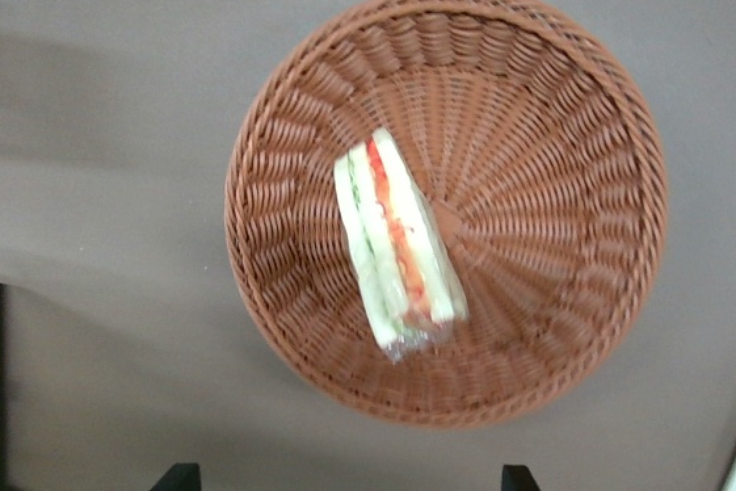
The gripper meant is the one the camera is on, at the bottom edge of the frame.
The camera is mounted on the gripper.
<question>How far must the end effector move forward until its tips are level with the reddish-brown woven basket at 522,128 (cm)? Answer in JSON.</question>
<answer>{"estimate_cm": 22.3}</answer>
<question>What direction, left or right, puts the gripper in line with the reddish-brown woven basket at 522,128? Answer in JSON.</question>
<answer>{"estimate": "right"}</answer>
